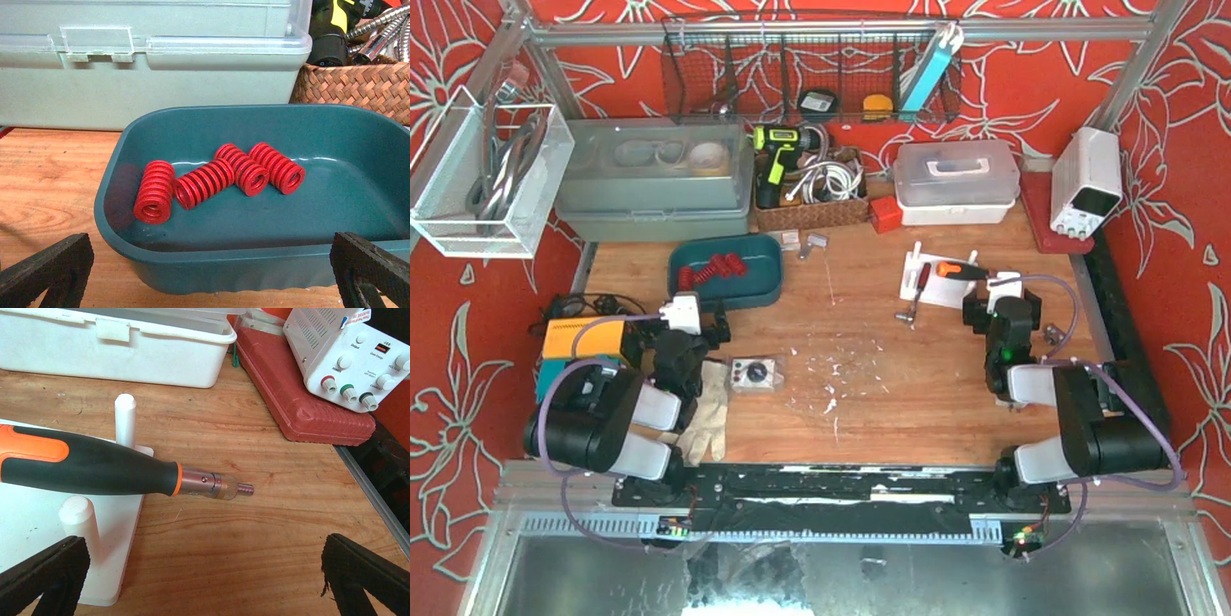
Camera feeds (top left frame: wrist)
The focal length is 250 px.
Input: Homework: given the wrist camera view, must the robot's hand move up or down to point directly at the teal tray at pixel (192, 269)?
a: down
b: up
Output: a
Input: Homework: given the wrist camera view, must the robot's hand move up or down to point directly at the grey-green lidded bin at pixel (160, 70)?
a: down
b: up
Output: b
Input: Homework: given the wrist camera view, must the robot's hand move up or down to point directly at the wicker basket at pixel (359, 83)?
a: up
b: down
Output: a
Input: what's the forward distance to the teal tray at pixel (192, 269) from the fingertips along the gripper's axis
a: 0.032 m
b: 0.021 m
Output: b
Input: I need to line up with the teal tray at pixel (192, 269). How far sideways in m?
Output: 0.010 m to the left
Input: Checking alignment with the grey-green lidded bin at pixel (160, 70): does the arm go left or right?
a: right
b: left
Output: b
